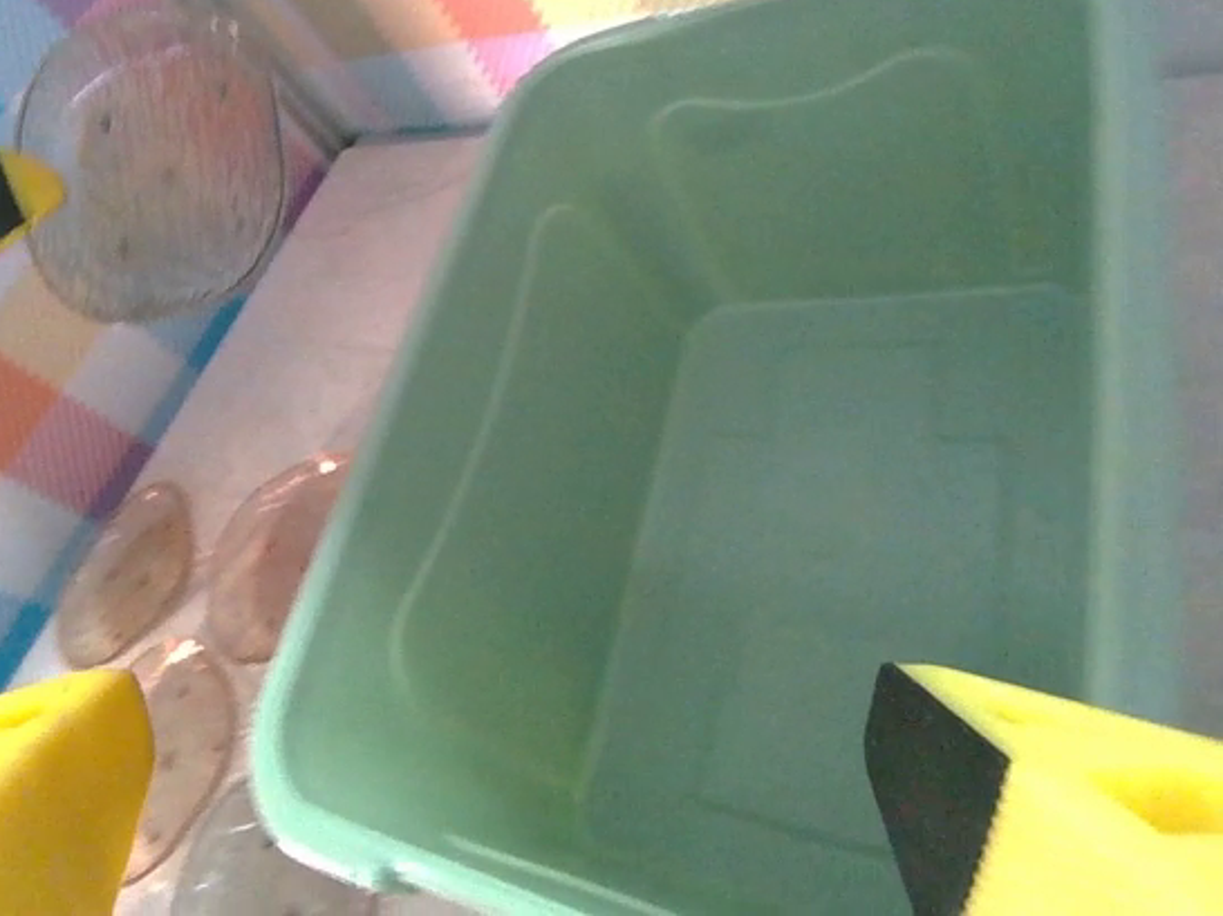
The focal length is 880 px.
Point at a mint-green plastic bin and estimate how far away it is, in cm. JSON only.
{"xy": [782, 390], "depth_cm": 48.0}
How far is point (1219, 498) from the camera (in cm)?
35.0
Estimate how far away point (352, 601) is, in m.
0.323
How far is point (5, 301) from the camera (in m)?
0.748
